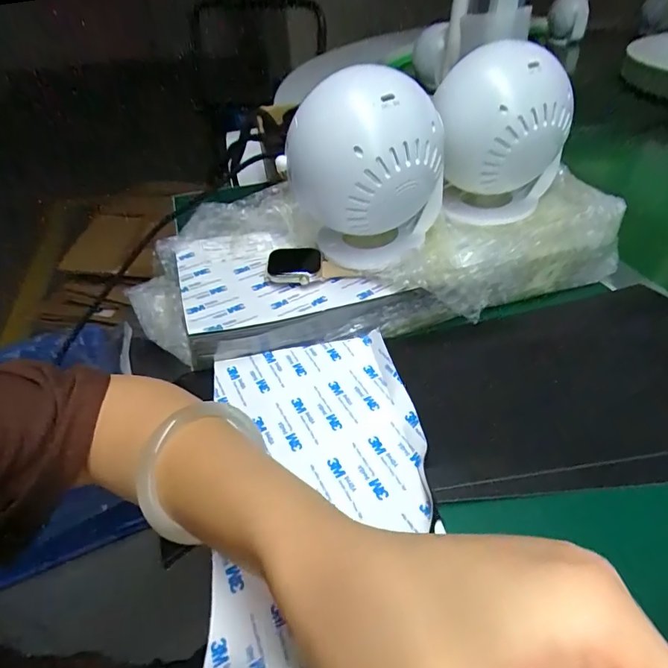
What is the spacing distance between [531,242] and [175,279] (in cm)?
27.6

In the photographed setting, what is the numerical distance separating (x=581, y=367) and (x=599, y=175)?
0.95 m

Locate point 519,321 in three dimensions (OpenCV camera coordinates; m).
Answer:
(0.154, -0.010, 0.374)

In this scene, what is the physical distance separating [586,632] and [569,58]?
1.73m

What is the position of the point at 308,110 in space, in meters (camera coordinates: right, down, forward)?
(-0.016, -0.141, 0.284)

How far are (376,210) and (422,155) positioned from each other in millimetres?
43

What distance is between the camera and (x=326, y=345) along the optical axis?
326mm

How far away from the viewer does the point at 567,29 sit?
130.8 cm

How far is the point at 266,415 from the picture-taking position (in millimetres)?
281

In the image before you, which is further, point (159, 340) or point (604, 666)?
point (159, 340)

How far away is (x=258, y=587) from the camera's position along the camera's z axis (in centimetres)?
20.8

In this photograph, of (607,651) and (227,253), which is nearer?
(607,651)

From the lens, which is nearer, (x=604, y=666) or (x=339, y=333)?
(x=604, y=666)

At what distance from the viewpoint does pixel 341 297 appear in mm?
329

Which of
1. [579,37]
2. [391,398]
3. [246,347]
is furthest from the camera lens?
[579,37]

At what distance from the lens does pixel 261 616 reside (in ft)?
0.64

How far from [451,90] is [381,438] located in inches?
9.91

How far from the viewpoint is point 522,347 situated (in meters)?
0.38

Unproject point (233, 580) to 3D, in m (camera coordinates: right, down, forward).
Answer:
(-0.047, 0.116, 0.211)

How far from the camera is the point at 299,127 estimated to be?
28.9 cm

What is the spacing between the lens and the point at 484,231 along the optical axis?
1.238ft

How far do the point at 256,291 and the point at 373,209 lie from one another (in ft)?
0.35

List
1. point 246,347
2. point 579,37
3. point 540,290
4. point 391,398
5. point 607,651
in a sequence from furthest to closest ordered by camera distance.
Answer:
point 579,37
point 540,290
point 246,347
point 391,398
point 607,651
